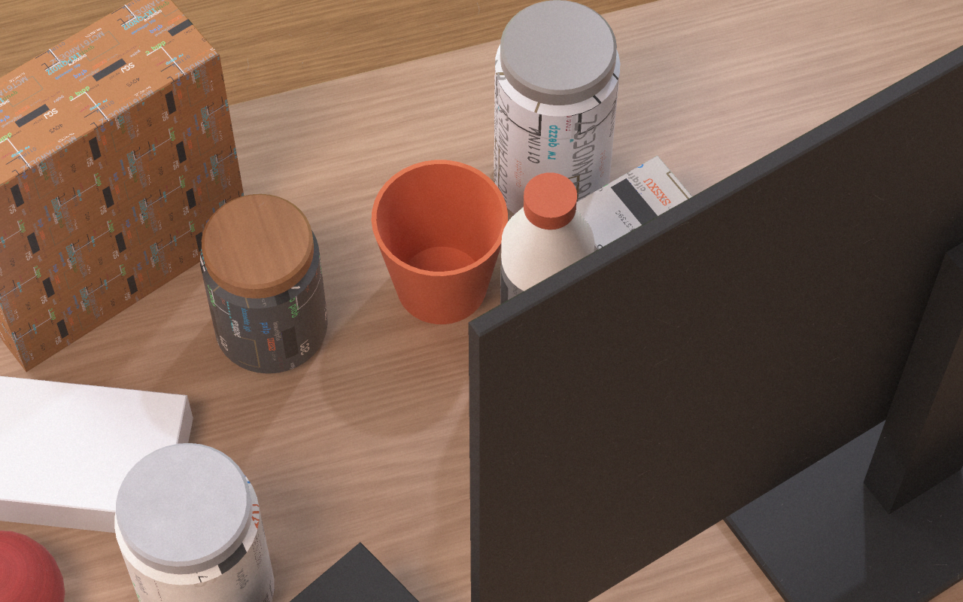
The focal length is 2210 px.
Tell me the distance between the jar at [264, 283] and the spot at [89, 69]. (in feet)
0.5
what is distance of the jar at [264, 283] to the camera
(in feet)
4.2
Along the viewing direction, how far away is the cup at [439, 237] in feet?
4.6
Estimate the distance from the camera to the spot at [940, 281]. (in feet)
3.6
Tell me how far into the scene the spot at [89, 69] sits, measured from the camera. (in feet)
4.1
